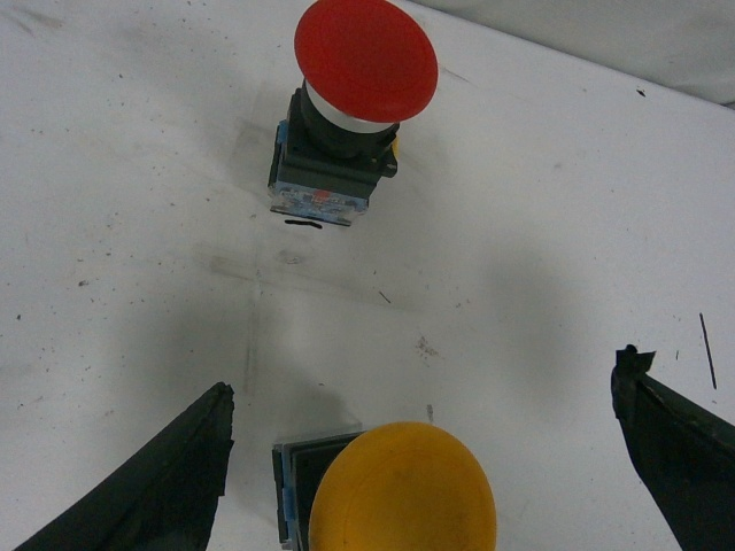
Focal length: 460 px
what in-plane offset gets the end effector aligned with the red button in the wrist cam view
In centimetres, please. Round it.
Left by 1 cm, then up by 6 cm.
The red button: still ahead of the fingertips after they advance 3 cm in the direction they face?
Yes.
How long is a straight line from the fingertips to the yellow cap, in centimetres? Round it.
2 cm.
